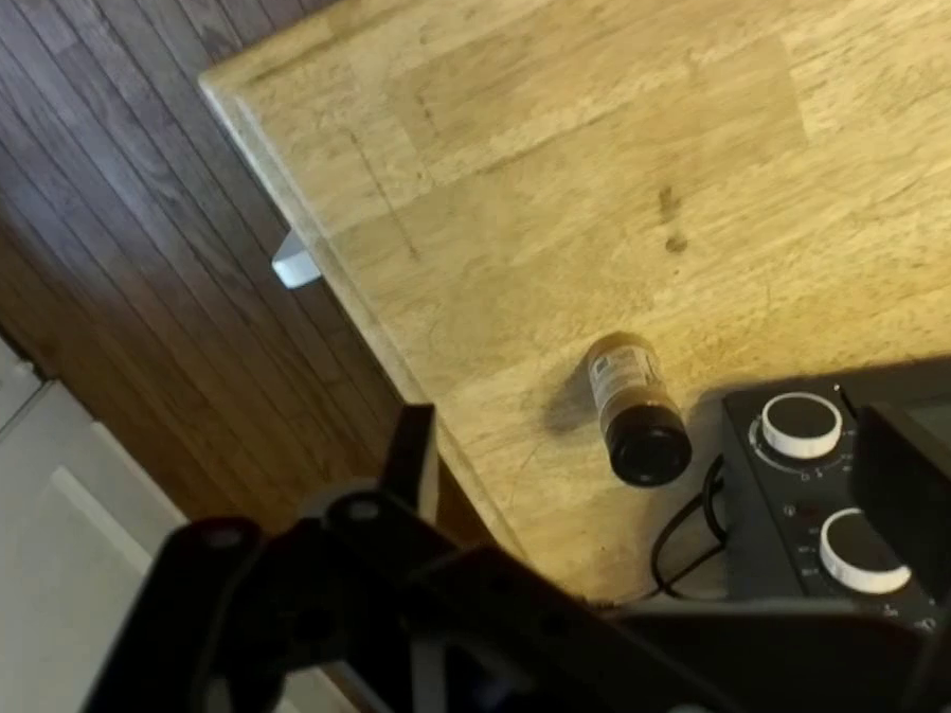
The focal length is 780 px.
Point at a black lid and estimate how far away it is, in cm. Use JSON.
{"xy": [645, 433], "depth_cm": 40.3}
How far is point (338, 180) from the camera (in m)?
0.43
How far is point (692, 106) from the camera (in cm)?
42.0
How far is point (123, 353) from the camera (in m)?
1.54
